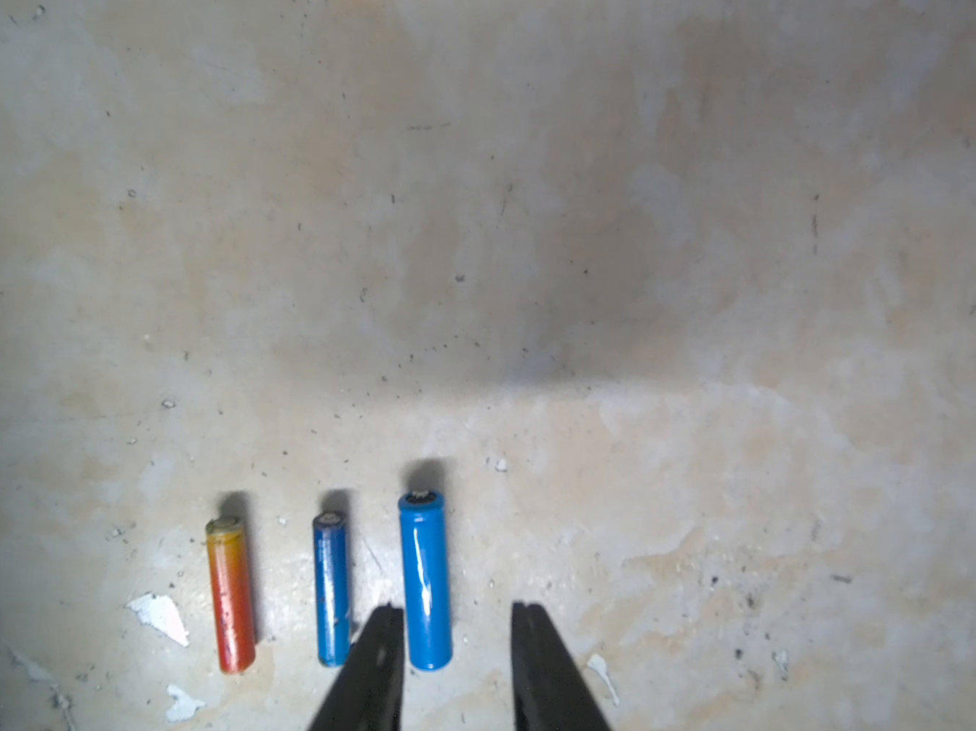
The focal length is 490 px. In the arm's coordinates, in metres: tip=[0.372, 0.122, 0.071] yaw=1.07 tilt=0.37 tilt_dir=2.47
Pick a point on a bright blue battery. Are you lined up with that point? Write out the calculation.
Bright blue battery: at (420, 505)
Spot straight below the gripper: (426, 529)
Gap right in the picture ≈ -0.002 m
Gap up in the picture ≈ 0.006 m
Picture right, in the arm's axes = (cos(yaw), sin(yaw)) = (cos(1.07), sin(1.07)) = (0.480, 0.877)
Picture up, in the arm's axes = (-sin(yaw), cos(yaw)) = (-0.877, 0.480)
Move = gap right × picture right + gap up × picture up = -0.002 × (0.480, 0.877) + 0.006 × (-0.877, 0.480) = (-0.006, 0.001) m
Target = tip + move = (0.372, 0.122) + (-0.006, 0.001) = (0.366, 0.123) m
Length of the move = √((-0.006)² + 0.001²) = 0.006 m
Lined up (within 0.02 m)? 0.006 < 0.02, so yes
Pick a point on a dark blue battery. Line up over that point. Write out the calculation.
Dark blue battery: at (328, 526)
Spot straight below the gripper: (426, 529)
Gap right in the picture ≈ -0.029 m
Gap up in the picture ≈ 0.000 m
Picture right, in the arm's axes = (cos(yaw), sin(yaw)) = (cos(1.07), sin(1.07)) = (0.480, 0.877)
Picture up, in the arm's axes = (-sin(yaw), cos(yaw)) = (-0.877, 0.480)
Move = gap right × picture right + gap up × picture up = -0.029 × (0.480, 0.877) + 0.000 × (-0.877, 0.480) = (-0.014, -0.025) m
Target = tip + move = (0.372, 0.122) + (-0.014, -0.025) = (0.358, 0.097) m
Length of the move = √((-0.014)² + (-0.025)²) = 0.029 m
Lined up before the move (within 0.02 m)? 0.029 ≥ 0.02, so no
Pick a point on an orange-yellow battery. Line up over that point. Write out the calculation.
Orange-yellow battery: at (226, 538)
Spot straight below the gripper: (426, 529)
Gap right in the picture ≈ -0.058 m
Gap up in the picture ≈ -0.003 m
Picture right, in the arm's axes = (cos(yaw), sin(yaw)) = (cos(1.07), sin(1.07)) = (0.480, 0.877)
Picture up, in the arm's axes = (-sin(yaw), cos(yaw)) = (-0.877, 0.480)
Move = gap right × picture right + gap up × picture up = -0.058 × (0.480, 0.877) + (-0.003) × (-0.877, 0.480) = (-0.025, -0.052) m
Target = tip + move = (0.372, 0.122) + (-0.025, -0.052) = (0.347, 0.070) m
Length of the move = √((-0.025)² + (-0.052)²) = 0.058 m
Lined up before the move (within 0.02 m)? 0.058 ≥ 0.02, so no
